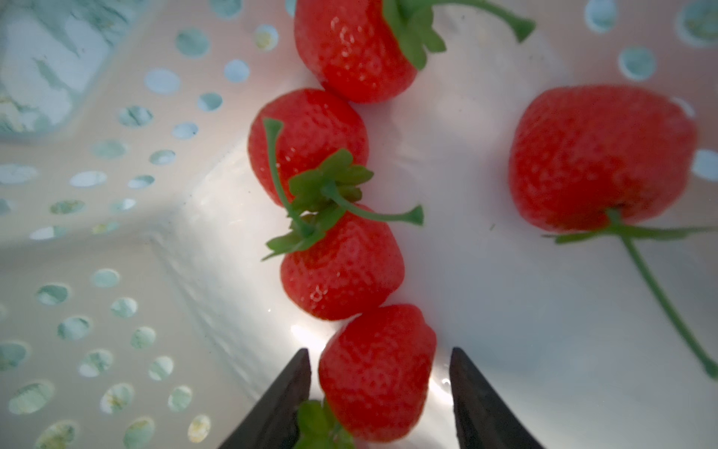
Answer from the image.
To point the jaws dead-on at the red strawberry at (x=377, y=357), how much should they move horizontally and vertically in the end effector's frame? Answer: 0.2 cm right, 1.6 cm up
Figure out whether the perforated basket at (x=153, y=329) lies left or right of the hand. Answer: left
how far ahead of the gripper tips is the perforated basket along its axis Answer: 2.2 cm
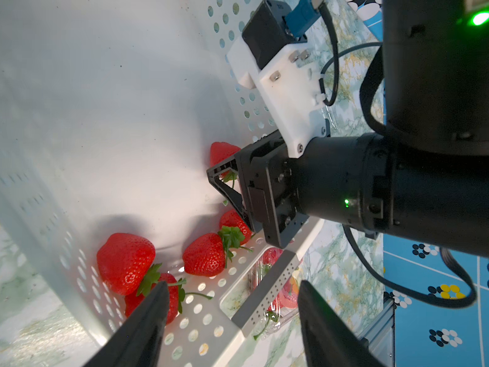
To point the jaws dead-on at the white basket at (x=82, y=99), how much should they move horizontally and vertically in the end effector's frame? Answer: 11.8 cm left, 6.3 cm up
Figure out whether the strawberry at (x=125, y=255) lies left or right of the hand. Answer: left
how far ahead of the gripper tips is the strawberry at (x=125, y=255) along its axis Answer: 5.7 cm
